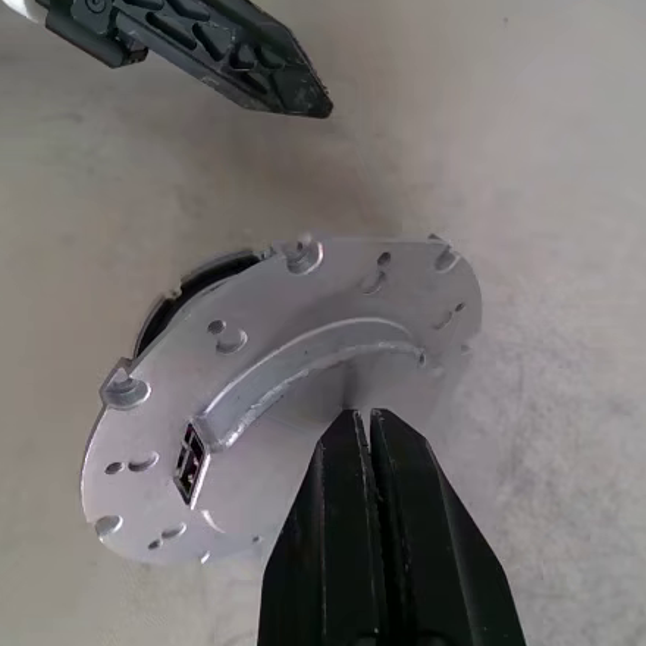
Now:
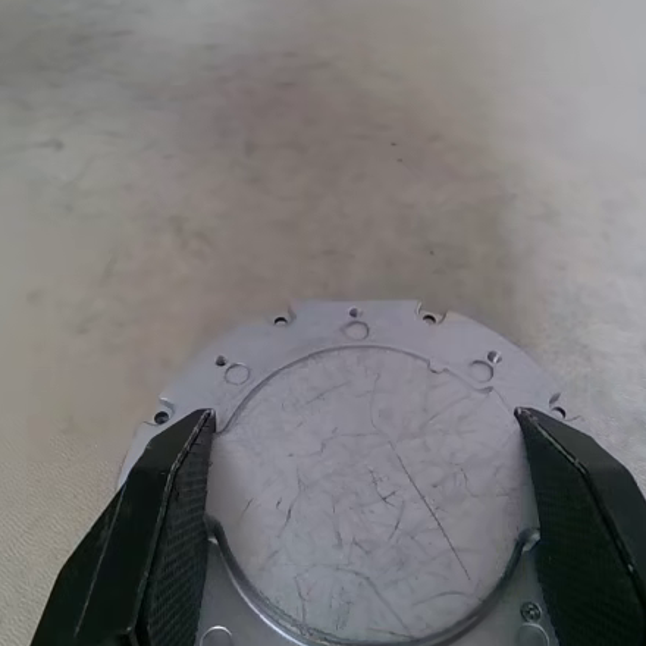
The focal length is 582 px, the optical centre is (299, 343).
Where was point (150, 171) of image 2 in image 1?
[156, 145]
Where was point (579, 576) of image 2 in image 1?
on the gripper
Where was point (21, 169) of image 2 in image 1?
[47, 136]
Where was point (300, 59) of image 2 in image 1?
hidden
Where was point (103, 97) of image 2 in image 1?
[112, 76]
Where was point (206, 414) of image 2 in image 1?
on the gripper
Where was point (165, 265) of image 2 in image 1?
[172, 223]
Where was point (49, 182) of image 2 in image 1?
[72, 149]
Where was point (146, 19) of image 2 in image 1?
hidden
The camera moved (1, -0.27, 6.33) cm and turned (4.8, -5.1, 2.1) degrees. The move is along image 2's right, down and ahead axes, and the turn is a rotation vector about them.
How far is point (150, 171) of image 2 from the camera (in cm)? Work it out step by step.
Match in image 1: (156, 145)
Lens distortion: small
With the camera's turn undone = (156, 145) rotated by (-4.8, 5.1, -2.1) degrees = (207, 205)
Parallax in x = 207 - 150 = 57 px
Pixels from centre = 207 - 299 = -92 px
Depth = (focal length * move right - pixels from centre * move ahead) / parallax = (582 * 1 - (-92) * 6.33) / 57 = (582 - (-582.36)) / 57 = 1164.36 / 57 = 20.4 cm
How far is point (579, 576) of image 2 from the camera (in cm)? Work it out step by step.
Match in image 1: it moves with the camera, so can't triangulate
Estimated depth ~ 7.8 cm
